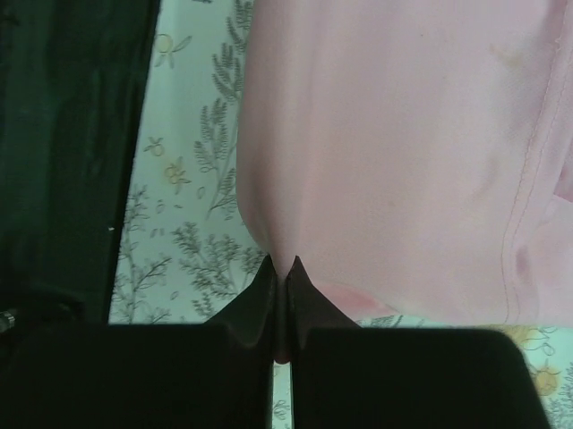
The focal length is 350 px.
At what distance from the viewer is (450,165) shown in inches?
7.23

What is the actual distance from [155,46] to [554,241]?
0.784ft

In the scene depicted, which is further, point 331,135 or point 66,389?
point 331,135

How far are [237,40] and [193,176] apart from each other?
0.236 feet

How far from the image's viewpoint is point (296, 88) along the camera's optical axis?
16.8 cm

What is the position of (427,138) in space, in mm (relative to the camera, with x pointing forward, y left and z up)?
(179, -72, 41)

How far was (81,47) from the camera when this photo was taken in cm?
16.9

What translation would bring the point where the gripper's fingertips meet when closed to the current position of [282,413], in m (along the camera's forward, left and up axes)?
(-0.047, 0.000, -0.038)

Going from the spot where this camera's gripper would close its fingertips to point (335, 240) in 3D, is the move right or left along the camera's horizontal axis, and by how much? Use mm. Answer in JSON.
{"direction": "right", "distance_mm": 27}

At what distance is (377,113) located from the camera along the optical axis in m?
0.175

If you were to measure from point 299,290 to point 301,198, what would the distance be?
0.276ft

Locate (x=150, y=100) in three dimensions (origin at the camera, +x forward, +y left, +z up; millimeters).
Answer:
(176, 69, 60)

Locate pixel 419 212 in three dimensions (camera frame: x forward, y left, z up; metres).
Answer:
(0.188, -0.071, 0.003)

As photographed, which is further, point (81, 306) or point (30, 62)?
point (81, 306)

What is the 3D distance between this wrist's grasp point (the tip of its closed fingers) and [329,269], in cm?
4.7

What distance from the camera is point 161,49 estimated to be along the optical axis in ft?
0.564

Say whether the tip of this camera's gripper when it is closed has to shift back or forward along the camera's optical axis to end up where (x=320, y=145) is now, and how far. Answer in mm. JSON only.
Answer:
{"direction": "forward", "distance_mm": 28}

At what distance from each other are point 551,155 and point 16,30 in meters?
0.275

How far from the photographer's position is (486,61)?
0.572 ft

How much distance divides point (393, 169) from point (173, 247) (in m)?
0.125

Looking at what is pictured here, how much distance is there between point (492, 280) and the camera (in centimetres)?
19.8

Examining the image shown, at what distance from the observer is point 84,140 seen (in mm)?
178

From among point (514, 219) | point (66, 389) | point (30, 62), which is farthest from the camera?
point (514, 219)

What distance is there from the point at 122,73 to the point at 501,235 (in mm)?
218

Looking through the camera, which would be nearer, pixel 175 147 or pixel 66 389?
pixel 66 389

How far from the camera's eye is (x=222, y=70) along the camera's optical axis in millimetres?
176

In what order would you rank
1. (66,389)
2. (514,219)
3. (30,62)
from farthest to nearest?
1. (514,219)
2. (30,62)
3. (66,389)
